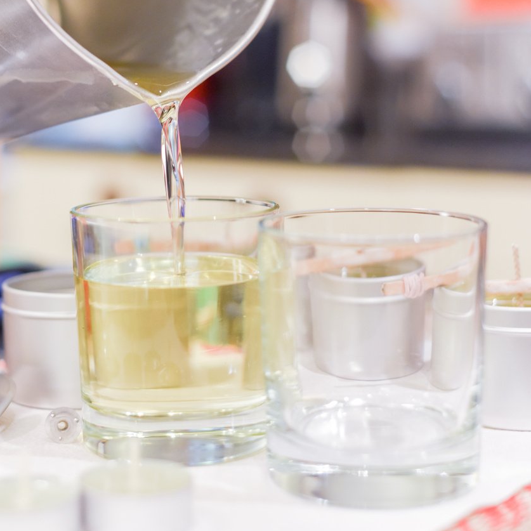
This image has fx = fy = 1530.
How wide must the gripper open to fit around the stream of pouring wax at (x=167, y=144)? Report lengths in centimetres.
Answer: 0.7
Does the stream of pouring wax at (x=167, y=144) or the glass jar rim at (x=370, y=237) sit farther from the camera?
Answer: stream of pouring wax
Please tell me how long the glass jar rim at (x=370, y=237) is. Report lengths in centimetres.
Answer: 7.3
